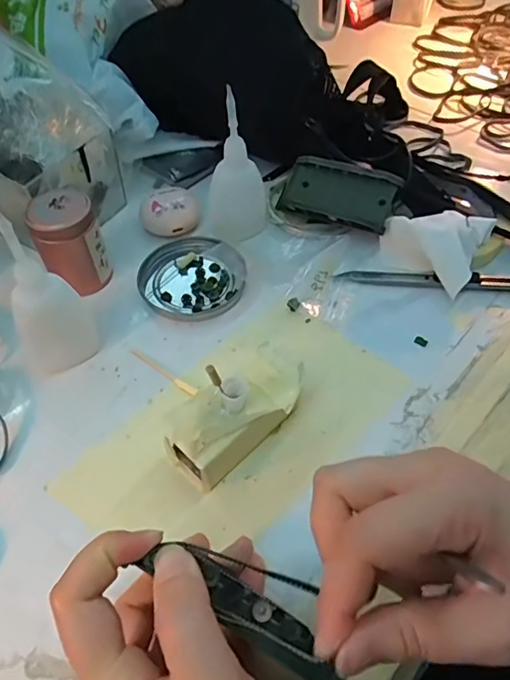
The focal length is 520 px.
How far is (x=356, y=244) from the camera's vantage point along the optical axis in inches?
15.69

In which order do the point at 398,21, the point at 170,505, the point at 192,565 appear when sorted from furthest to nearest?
1. the point at 398,21
2. the point at 170,505
3. the point at 192,565

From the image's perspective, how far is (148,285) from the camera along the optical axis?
38.5cm

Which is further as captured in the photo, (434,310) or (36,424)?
(434,310)

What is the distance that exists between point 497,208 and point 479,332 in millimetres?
113

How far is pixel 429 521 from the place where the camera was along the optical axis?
0.575 ft

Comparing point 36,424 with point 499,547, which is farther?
point 36,424

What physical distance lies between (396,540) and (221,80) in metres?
0.417

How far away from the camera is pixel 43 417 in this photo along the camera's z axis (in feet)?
1.053

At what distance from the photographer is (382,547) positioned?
0.176 metres

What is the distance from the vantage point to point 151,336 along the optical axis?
359 millimetres

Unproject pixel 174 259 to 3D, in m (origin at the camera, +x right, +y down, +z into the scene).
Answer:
(-0.063, -0.063, 0.403)

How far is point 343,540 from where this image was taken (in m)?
0.184

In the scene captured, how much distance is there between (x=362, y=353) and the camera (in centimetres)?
34.6

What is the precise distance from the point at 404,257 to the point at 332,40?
34.2 cm

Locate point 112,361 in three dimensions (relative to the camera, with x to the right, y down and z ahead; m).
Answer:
(-0.095, 0.015, 0.346)

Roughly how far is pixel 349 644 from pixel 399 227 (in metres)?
0.292

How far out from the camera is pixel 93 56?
46.2 centimetres

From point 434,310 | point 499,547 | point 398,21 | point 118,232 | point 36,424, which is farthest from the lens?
point 398,21

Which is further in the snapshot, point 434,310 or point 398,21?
point 398,21

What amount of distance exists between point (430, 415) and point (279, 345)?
0.347 feet

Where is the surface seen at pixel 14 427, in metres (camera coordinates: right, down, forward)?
(-0.147, 0.053, 0.316)
